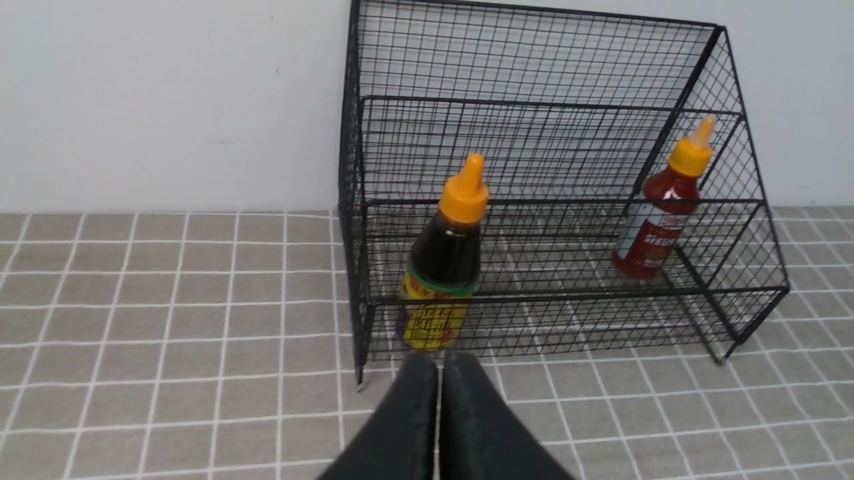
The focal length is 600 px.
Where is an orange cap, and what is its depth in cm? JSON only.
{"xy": [467, 192], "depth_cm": 40.0}
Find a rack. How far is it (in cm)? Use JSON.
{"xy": [568, 92], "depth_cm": 60.7}
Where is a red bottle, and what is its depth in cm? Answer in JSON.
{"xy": [656, 219], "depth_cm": 55.4}
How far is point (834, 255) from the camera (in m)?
0.754
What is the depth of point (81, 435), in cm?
44.4
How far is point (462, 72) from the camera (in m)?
0.572
